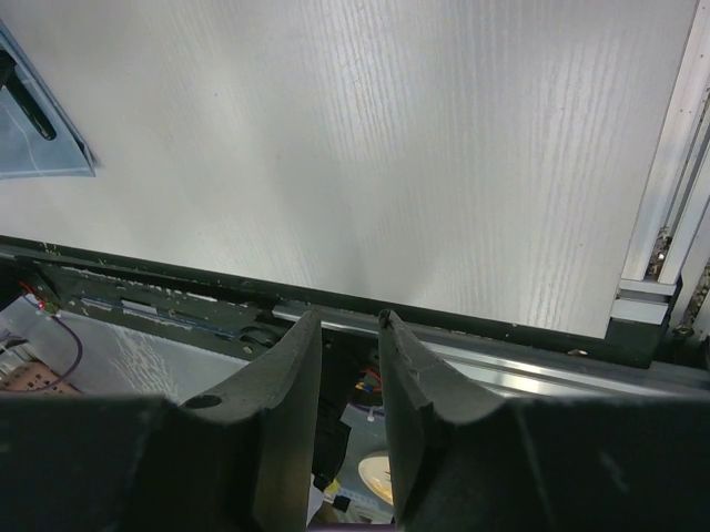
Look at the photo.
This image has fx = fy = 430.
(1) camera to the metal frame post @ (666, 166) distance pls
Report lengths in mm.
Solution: I'd estimate 234 mm.
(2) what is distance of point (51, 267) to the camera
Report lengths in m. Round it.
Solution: It's 0.64 m away.
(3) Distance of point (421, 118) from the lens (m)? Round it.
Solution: I'd say 0.26 m.
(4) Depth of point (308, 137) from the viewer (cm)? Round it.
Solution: 30 cm.
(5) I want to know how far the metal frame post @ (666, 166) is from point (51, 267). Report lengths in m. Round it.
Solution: About 0.74 m.
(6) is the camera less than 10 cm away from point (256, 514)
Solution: yes
